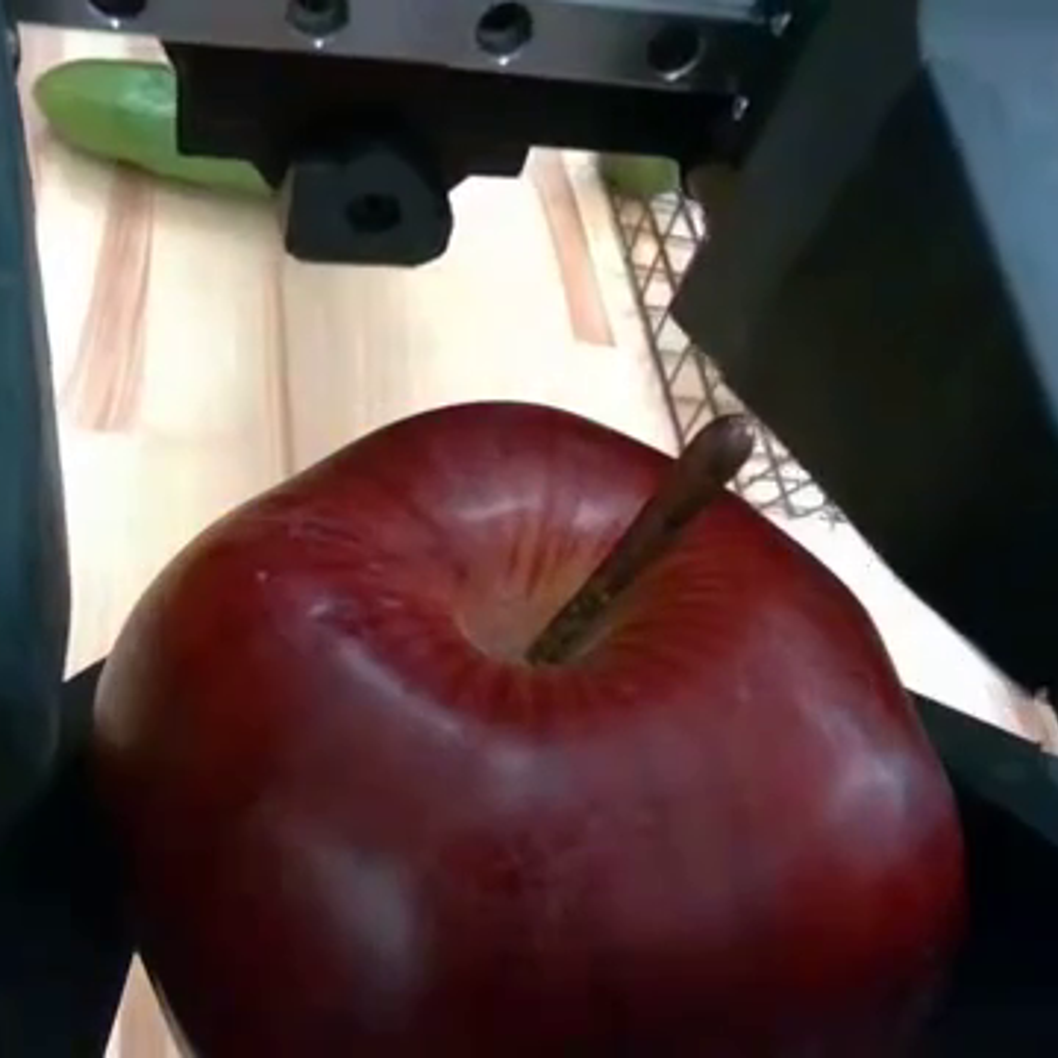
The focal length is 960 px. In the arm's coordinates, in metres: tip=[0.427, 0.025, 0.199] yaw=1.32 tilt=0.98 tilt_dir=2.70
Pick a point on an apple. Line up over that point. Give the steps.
Apple: pixel (489, 853)
Spot straight below the gripper: (489, 683)
Offset right in the picture ≈ -0.018 m
Offset up in the picture ≈ -0.031 m
Picture right, in the arm's axes = (cos(yaw), sin(yaw)) = (cos(1.32), sin(1.32)) = (0.248, 0.969)
Picture up, in the arm's axes = (-sin(yaw), cos(yaw)) = (-0.969, 0.248)
Move = offset right × picture right + offset up × picture up = -0.018 × (0.248, 0.969) + (-0.031) × (-0.969, 0.248) = (0.026, -0.025) m
Goal = tip + move = (0.427, 0.025) + (0.026, -0.025) = (0.453, 0.000) m
Distance to move = √(0.026² + (-0.025)²) = 0.036 m
Lined up before the move (within 0.02 m)? 0.036 ≥ 0.02, so no
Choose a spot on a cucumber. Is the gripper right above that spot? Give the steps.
Cucumber: pixel (101, 98)
Spot straight below the gripper: (489, 683)
Offset right in the picture ≈ -0.093 m
Offset up in the picture ≈ 0.320 m
Picture right, in the arm's axes = (cos(yaw), sin(yaw)) = (cos(1.32), sin(1.32)) = (0.248, 0.969)
Picture up, in the arm's axes = (-sin(yaw), cos(yaw)) = (-0.969, 0.248)
Move = offset right × picture right + offset up × picture up = -0.093 × (0.248, 0.969) + 0.320 × (-0.969, 0.248) = (-0.333, -0.011) m
Goal = tip + move = (0.427, 0.025) + (-0.333, -0.011) = (0.094, 0.014) m
Distance to move = √((-0.333)² + (-0.011)²) = 0.333 m
Lined up (within 0.02 m)? 0.333 ≥ 0.02, so no
